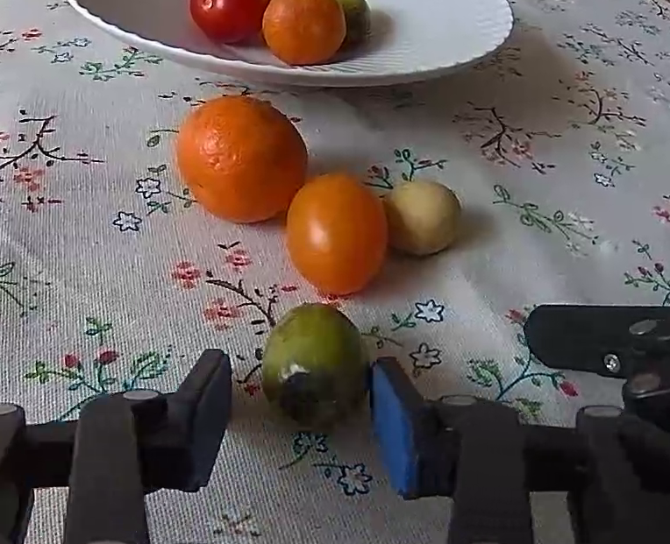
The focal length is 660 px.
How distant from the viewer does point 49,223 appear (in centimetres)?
19.7

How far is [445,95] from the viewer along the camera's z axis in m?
0.299

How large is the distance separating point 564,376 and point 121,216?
0.485 feet

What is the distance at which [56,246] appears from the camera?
191mm

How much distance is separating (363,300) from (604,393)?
0.079m

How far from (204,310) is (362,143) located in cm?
10.4

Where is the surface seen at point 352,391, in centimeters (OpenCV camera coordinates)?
(0.4, 2.9, 15.8)

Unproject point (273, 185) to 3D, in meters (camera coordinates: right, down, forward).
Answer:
(-0.019, -0.027, 0.199)

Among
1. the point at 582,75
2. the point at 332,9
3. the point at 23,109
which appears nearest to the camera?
the point at 23,109

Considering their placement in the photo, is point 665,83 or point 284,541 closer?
point 284,541

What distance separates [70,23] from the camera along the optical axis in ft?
0.988

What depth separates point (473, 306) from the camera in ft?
0.653

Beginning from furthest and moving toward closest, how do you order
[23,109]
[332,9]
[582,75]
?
[582,75], [332,9], [23,109]

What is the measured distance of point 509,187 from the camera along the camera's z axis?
25.0cm

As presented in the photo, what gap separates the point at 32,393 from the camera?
0.506 feet

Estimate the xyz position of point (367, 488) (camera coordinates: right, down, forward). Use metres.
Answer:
(0.008, 0.053, 0.153)

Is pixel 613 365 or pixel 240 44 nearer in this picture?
pixel 613 365

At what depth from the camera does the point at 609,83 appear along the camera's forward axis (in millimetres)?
352

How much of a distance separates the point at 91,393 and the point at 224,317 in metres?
0.045

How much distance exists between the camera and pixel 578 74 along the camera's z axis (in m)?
0.353

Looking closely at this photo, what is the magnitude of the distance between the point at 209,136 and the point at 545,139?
0.534ft

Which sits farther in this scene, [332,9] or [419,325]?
[332,9]
